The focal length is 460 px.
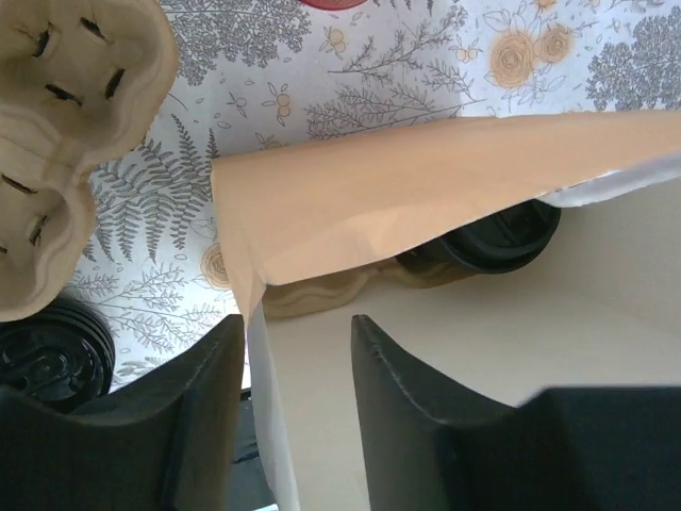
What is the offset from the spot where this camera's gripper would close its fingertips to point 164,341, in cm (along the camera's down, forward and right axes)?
(5.0, 21.4, -13.1)

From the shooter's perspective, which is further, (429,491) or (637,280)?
(637,280)

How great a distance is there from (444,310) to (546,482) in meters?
0.28

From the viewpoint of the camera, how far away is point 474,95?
15.33 inches

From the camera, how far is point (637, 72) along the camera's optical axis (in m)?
0.43

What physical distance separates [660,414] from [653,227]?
259 millimetres

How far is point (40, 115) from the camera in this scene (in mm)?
240

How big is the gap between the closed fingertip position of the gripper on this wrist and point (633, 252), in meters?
0.21

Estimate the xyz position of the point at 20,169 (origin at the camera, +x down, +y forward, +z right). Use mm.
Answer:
(-48, 241, -178)

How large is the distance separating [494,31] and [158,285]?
1.110 ft

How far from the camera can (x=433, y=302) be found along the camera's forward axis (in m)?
0.32

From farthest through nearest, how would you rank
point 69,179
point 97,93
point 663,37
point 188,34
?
point 663,37 → point 188,34 → point 97,93 → point 69,179

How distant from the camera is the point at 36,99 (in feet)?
0.82

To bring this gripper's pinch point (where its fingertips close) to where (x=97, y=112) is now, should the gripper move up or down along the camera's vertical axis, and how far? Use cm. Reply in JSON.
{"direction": "up", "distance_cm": 11.1}

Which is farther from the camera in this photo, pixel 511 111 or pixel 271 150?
pixel 511 111

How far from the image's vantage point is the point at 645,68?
1.421 ft

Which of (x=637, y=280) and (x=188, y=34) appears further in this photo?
(x=188, y=34)

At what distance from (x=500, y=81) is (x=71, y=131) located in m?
0.33

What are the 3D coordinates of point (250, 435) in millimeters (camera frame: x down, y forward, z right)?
(166, 413, -83)

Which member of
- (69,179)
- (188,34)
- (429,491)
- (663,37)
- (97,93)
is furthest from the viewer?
(663,37)

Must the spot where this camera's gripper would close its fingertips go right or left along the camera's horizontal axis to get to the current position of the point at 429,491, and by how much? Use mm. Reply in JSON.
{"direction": "right", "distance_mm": 25}

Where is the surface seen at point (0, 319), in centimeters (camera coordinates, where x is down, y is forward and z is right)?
(3.9, 25.8, -20.5)

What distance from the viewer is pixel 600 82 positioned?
422 mm

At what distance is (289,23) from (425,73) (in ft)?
0.37

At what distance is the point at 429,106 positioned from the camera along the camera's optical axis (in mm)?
380

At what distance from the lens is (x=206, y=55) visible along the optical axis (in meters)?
0.32

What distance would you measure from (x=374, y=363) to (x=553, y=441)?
68mm
